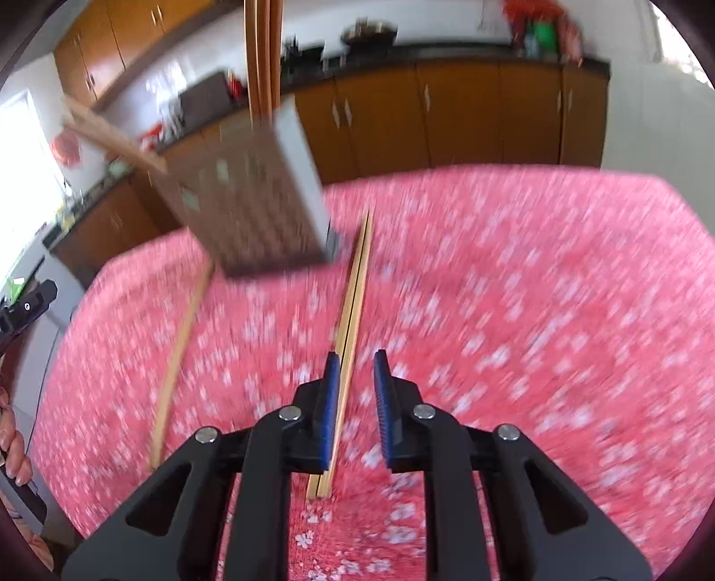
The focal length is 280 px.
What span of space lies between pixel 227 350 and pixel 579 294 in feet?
0.959

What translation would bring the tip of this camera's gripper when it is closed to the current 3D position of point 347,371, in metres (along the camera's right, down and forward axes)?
(-0.008, 0.016, 0.045)

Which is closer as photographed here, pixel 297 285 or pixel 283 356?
pixel 283 356

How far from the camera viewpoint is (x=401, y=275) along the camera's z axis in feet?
0.732

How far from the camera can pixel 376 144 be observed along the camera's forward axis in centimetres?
124.0

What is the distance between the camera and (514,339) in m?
0.161

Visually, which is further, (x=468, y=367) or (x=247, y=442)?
(x=468, y=367)

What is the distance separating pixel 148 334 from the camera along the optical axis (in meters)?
0.251

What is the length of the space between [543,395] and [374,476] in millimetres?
110

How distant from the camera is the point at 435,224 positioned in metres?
0.259

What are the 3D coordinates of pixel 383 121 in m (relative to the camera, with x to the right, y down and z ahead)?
(0.123, -0.810, 1.142)

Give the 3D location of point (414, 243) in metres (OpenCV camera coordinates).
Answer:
(0.052, -0.042, 0.246)

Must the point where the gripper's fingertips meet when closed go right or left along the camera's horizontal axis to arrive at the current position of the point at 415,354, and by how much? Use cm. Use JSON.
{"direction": "right", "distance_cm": 3.7}

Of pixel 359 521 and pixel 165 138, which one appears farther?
pixel 165 138

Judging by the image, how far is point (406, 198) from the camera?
300mm

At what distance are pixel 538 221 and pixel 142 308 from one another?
48.7cm

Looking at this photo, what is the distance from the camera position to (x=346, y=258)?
0.829 feet

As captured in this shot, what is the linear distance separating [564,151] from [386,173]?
3.509 ft

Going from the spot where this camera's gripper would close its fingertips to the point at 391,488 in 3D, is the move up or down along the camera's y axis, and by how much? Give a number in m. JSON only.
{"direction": "down", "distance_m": 0.071}

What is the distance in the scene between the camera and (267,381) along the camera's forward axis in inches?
7.23

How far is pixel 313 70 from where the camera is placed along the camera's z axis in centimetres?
107.9

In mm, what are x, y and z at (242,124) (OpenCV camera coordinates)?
(-77, -111, 149)

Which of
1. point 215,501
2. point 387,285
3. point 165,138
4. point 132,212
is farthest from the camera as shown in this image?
point 165,138

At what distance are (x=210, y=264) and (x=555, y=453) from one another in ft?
1.233

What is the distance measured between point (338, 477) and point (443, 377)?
0.287 feet

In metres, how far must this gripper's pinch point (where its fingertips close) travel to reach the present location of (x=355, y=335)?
0.063

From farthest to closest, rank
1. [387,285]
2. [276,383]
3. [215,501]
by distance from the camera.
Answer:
[387,285]
[276,383]
[215,501]
